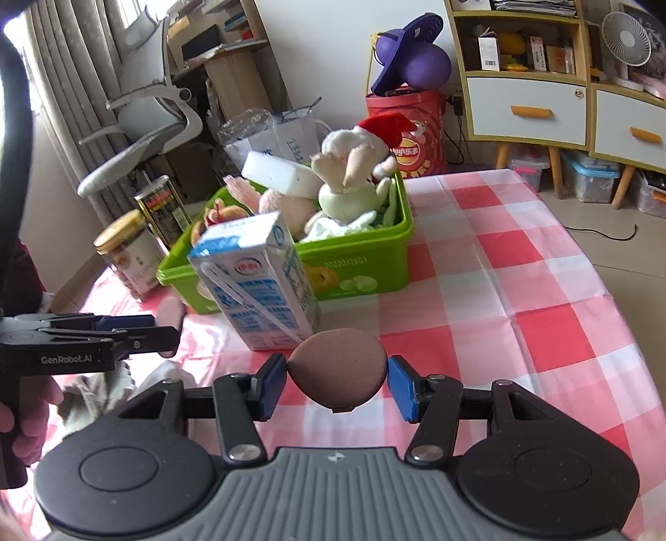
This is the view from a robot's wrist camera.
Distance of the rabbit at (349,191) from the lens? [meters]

0.239 metres or so.

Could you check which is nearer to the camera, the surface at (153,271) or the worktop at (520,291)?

The nearer one is the worktop at (520,291).

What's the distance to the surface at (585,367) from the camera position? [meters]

Roughly 0.160 metres from the viewpoint.

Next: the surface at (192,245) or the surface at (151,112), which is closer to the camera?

Should be the surface at (192,245).

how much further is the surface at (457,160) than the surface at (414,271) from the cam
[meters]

0.763 metres.

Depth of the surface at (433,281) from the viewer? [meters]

Roughly 0.264 metres from the viewpoint.

